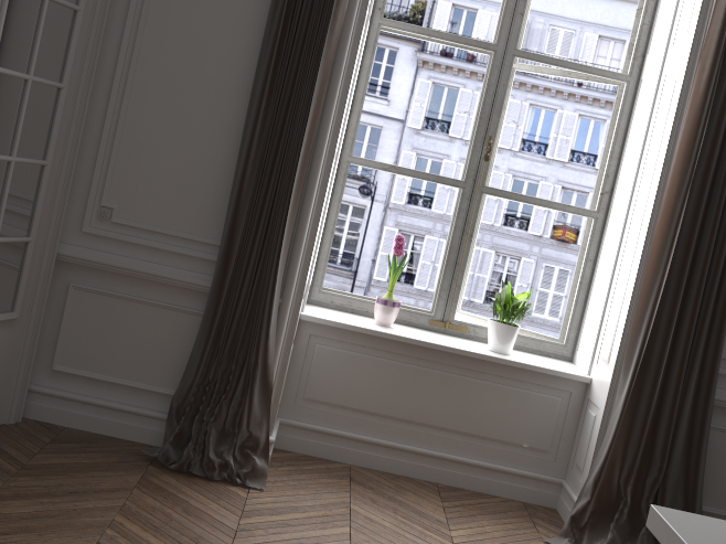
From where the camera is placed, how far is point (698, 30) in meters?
4.38

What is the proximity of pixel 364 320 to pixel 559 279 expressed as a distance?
11.0ft

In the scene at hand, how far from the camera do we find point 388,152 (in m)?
7.93

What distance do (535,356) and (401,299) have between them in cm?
304

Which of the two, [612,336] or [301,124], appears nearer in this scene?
[301,124]

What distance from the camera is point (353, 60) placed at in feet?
14.3

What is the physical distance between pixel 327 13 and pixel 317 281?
1466 mm

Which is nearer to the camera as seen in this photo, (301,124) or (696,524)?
(696,524)

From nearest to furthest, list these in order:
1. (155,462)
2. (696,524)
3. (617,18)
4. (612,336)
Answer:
(696,524), (155,462), (612,336), (617,18)

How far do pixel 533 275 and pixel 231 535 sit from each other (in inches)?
189

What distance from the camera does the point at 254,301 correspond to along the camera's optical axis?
4.36 m

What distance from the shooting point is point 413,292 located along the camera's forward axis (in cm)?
809

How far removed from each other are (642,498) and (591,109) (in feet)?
13.7

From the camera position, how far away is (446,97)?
7.92 meters

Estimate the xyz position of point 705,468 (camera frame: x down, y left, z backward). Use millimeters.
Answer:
(914, -1600, -4598)

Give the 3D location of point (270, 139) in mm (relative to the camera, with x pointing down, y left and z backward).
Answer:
(-597, 415, -4374)

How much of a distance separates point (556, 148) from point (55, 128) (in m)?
4.79

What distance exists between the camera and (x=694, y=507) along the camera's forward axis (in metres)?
4.46

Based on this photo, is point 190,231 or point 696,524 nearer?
point 696,524

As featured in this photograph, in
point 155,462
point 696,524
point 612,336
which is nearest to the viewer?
point 696,524

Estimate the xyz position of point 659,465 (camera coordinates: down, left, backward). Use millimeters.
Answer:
(859, -1322, -4394)

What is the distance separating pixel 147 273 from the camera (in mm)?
4414

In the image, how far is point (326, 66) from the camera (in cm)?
426
